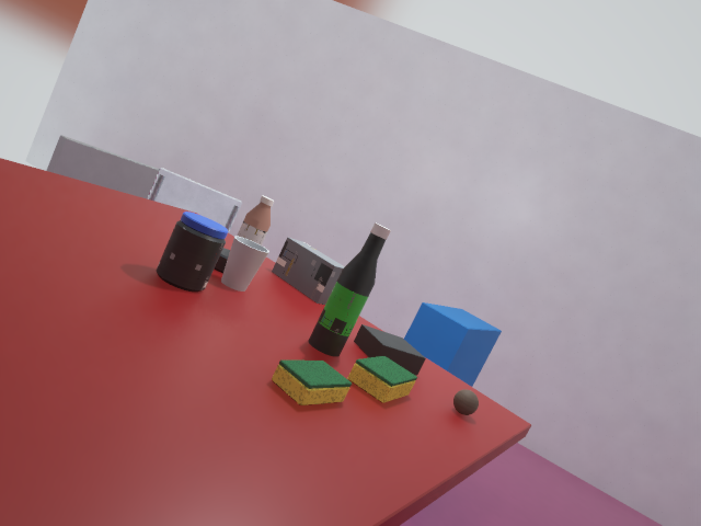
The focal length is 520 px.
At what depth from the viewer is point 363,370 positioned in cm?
79.0

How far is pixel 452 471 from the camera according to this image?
2.154 feet

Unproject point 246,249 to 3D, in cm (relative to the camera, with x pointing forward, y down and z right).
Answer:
(96.8, -2.5, -19.2)

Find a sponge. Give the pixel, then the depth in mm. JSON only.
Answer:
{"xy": [381, 378], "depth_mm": 775}

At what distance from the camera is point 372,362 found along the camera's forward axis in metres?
0.82

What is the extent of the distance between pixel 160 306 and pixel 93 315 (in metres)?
0.13

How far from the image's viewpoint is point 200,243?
0.83 metres

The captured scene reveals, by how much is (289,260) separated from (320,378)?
628 mm

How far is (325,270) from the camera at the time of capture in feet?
3.92

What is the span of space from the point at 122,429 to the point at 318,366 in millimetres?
306

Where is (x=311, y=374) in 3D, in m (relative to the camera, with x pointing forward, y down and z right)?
(0.665, 0.141, -0.049)

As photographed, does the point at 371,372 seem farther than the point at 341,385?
Yes

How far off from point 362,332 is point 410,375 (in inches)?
7.30

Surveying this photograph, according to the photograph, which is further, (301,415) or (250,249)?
(250,249)

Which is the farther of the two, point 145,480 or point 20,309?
point 20,309

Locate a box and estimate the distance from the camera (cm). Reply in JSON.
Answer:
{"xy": [389, 347], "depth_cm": 95.1}

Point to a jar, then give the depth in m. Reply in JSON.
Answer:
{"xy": [192, 252], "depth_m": 0.832}

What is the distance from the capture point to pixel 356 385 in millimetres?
795

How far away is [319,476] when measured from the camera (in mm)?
505

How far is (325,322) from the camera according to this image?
34.20 inches
